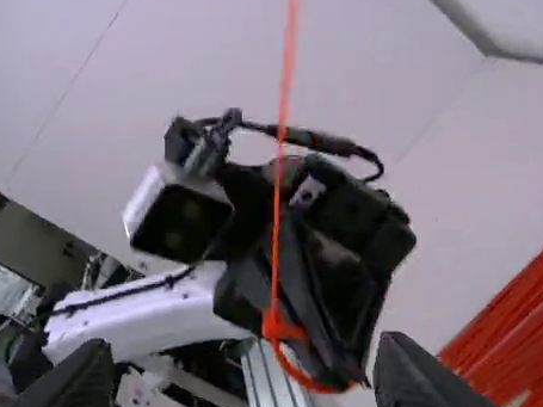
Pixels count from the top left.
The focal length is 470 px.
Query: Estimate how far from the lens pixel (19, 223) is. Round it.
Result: about 173 cm
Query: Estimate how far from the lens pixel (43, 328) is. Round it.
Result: about 40 cm
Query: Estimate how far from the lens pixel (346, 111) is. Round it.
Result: about 92 cm
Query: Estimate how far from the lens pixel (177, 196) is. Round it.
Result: about 21 cm
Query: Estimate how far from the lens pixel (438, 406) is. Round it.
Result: about 7 cm
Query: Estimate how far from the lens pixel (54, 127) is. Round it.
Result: about 82 cm
